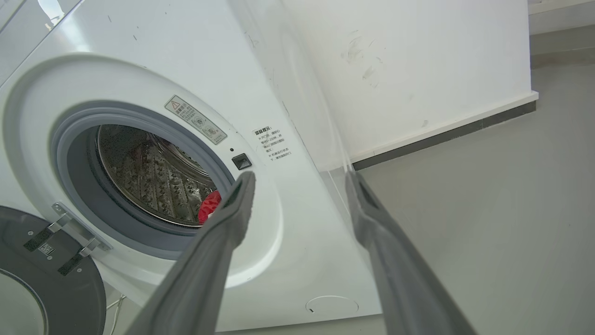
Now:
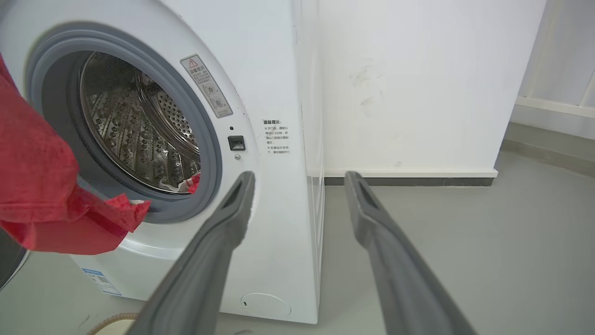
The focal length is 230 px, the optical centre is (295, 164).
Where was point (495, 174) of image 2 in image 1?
[536, 96]
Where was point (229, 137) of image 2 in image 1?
[233, 159]
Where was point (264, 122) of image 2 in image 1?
[255, 133]
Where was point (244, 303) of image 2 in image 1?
[310, 310]
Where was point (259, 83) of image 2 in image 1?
[236, 98]
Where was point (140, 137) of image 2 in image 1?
[171, 185]
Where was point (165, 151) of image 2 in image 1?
[197, 190]
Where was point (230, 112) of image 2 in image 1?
[225, 135]
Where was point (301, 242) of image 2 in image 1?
[339, 236]
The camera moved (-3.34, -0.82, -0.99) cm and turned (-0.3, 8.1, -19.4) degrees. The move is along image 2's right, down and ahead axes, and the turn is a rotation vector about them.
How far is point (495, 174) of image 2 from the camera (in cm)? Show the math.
Same point in image 1: (536, 96)
Lens distortion: too large to triangulate
Depth by eye ≈ 86.6 cm
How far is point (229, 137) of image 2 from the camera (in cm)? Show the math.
Same point in image 1: (233, 159)
Lens distortion: small
Corrected for the turn = (233, 159) rotated by (0.3, -8.1, 19.4) degrees = (203, 131)
Shift in x = 203 - 229 = -26 px
Pixels from centre = 203 - 295 = -92 px
Depth = (focal length × move right - pixels from centre × move ahead) / shift = (230 × (-3.34) - (-92) × (-0.99)) / (-26) = (-768.2 - 91.08) / (-26) = -859.28 / (-26) = 33.0 cm
